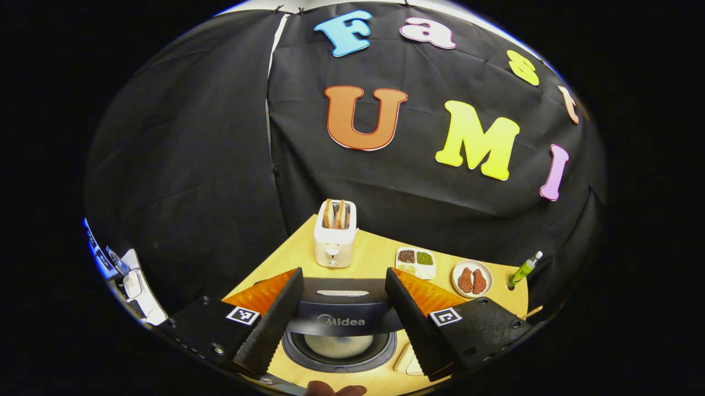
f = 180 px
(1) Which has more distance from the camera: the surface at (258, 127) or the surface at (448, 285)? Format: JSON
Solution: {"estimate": "surface at (258, 127)"}
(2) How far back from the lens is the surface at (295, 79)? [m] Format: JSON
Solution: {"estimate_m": 0.554}
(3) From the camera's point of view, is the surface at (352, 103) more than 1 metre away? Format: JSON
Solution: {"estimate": false}
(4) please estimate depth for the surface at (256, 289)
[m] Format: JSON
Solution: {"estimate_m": 0.103}
